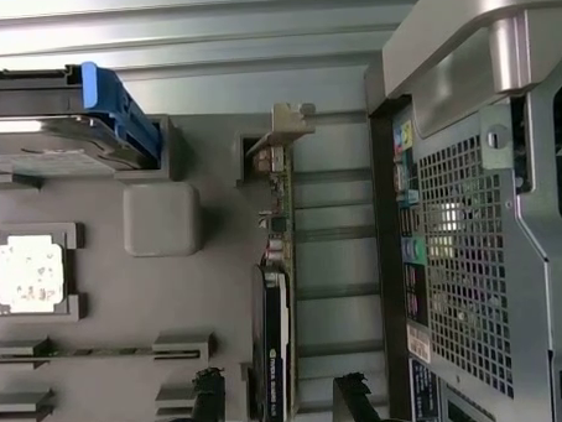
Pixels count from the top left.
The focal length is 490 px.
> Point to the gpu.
(279, 313)
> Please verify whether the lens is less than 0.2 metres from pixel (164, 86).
No.
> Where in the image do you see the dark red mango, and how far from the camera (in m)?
I can't see the dark red mango here.
